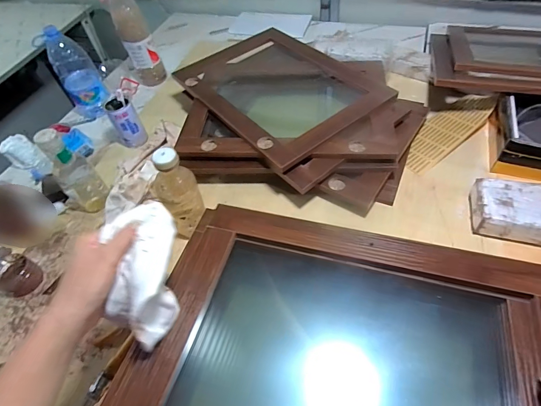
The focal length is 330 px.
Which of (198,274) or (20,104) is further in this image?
(20,104)

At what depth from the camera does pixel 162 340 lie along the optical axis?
0.395 m

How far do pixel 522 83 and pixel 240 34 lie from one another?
929mm

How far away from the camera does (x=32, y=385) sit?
1.001 feet

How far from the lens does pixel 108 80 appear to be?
1111 mm

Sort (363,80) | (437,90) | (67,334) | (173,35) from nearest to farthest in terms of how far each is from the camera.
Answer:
(67,334) → (363,80) → (437,90) → (173,35)

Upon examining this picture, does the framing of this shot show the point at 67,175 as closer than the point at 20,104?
Yes

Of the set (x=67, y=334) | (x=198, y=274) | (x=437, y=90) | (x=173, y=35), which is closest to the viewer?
(x=67, y=334)

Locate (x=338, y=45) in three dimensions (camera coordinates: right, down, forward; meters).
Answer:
(0.189, -0.434, 0.901)

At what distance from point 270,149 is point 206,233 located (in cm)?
26.8

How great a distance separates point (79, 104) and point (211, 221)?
729 millimetres

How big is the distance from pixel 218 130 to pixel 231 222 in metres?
0.396

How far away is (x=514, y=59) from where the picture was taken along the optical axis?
103.3 centimetres

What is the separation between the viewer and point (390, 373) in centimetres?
54.4

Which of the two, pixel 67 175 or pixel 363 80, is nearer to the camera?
pixel 67 175

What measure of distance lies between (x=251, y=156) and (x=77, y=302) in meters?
0.450

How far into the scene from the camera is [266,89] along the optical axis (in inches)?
35.11

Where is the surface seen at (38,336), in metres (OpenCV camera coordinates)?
(-0.211, 0.121, 0.311)

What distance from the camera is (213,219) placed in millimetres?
500

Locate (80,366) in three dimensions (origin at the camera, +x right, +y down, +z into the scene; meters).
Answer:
(-0.308, 0.264, 0.554)

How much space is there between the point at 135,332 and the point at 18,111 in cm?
179.6

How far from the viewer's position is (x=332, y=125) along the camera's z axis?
2.286 feet

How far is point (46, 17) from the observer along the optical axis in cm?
143.6
